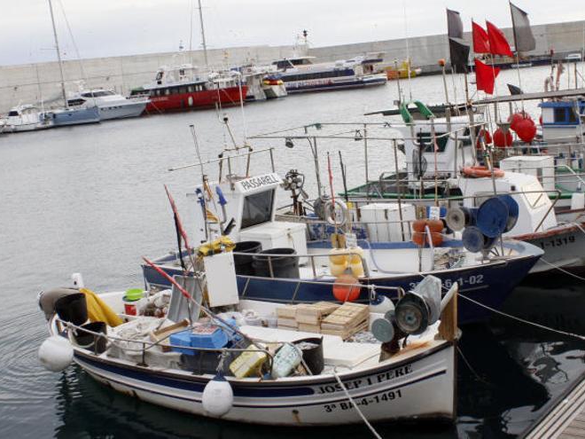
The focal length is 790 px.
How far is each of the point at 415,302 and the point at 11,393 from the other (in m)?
8.97

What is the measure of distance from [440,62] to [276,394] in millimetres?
10384

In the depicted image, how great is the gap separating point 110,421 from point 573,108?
60.0 ft

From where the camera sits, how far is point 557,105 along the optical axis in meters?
25.7

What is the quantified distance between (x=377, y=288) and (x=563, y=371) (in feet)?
11.8

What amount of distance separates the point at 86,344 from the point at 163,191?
2561 cm

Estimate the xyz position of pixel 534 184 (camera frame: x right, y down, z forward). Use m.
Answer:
(5.82, -0.83, 18.99)

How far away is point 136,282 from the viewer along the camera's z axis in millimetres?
23852

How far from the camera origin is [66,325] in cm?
1471

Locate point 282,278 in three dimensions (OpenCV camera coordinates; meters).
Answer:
(-0.20, 1.13, 15.35)

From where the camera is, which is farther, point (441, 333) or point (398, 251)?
point (398, 251)

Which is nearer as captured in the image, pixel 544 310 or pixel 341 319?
pixel 341 319

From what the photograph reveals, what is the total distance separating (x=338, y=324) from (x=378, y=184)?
1040 centimetres

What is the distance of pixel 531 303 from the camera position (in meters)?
17.6

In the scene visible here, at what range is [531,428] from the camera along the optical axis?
9210 mm

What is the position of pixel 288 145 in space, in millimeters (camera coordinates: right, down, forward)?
(-96, -1789, 19322)

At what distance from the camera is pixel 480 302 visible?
15.3 metres

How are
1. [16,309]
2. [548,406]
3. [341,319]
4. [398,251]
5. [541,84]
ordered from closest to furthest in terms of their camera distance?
[548,406] → [341,319] → [398,251] → [16,309] → [541,84]

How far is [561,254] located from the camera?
1840cm

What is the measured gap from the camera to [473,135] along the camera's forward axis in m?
19.9

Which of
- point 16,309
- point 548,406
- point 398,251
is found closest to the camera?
point 548,406

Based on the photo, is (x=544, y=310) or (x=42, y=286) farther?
(x=42, y=286)

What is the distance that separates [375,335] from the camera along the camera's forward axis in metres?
11.2
